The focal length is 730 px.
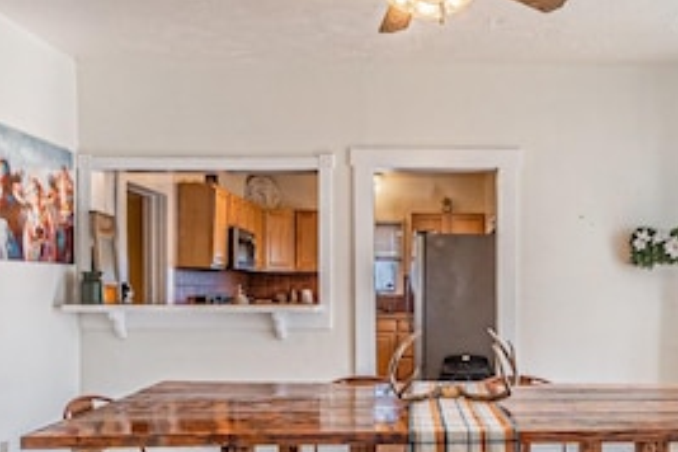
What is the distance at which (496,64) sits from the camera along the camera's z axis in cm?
449

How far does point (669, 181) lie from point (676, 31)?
0.95 meters

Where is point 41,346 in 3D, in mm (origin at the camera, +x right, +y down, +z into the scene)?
(-1617, 696, 4379)

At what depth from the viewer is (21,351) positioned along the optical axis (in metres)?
4.18

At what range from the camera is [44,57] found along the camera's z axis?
15.0ft

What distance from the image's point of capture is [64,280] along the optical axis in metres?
4.64

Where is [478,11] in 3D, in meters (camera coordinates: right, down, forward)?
(0.72, -1.06, 3.70)

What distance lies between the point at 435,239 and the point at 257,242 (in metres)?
2.57

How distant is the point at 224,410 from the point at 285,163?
2463mm

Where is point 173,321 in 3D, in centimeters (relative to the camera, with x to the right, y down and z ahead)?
(-97, 60, 470)

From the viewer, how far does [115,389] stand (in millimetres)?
4728

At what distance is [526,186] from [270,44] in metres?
1.71

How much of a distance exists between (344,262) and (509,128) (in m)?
1.31

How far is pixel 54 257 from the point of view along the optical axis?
4538mm

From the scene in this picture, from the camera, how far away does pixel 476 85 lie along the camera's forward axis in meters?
4.52

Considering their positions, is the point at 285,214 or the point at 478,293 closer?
the point at 478,293

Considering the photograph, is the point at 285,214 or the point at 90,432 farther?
the point at 285,214

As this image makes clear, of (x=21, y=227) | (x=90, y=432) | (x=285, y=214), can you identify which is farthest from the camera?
(x=285, y=214)

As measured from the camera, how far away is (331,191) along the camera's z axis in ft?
15.1

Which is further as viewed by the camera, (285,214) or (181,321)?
(285,214)

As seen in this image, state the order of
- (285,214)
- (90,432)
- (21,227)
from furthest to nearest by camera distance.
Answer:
(285,214) > (21,227) > (90,432)

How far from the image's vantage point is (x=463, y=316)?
175 inches

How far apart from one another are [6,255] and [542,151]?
9.90 ft
